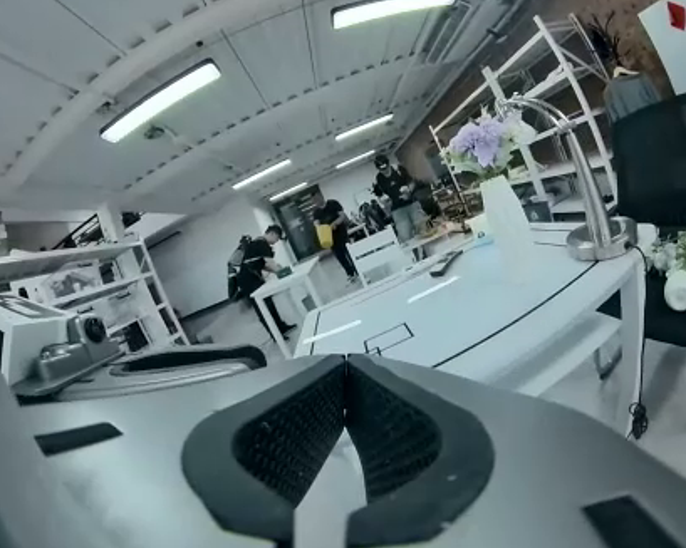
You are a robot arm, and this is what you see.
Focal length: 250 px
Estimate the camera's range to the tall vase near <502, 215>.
Approximately 0.41 m.

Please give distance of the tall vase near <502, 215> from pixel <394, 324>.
About 0.31 m apart.

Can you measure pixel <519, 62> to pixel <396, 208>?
Roughly 2.14 m in a straight line.

